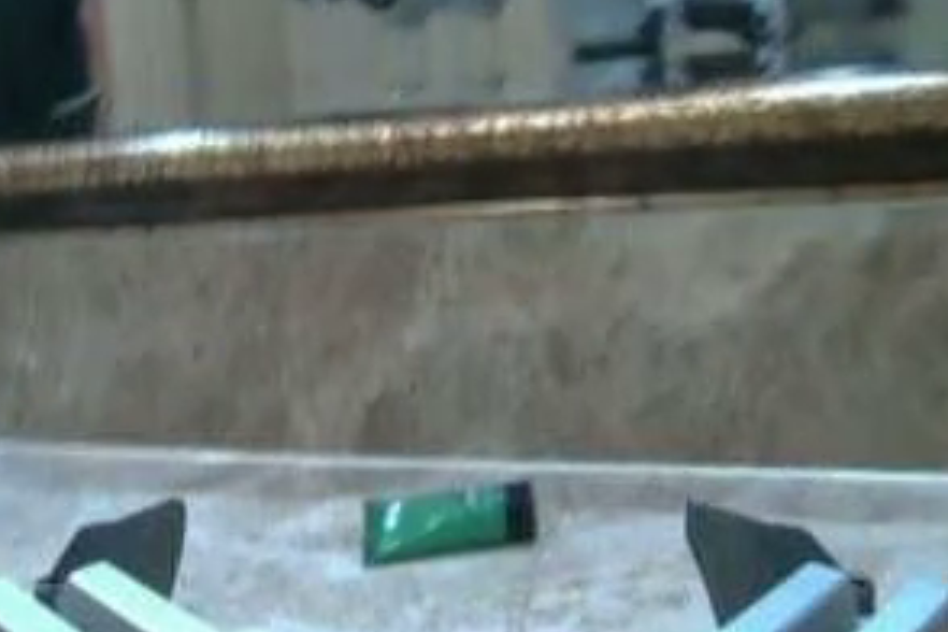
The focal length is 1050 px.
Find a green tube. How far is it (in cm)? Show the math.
Location: (462, 517)
Edge pixels: (365, 534), (534, 511)
Size in the image = sqrt((534 - 365)**2 + (534 - 511)**2) = 171 px
Real size ~ 9.9 cm
Distance = focal length * real size / size in the image = 1050 * 9.9 / 171 = 60.8 cm
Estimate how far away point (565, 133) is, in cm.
63.5
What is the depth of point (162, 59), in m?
2.766
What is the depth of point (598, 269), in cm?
65.1
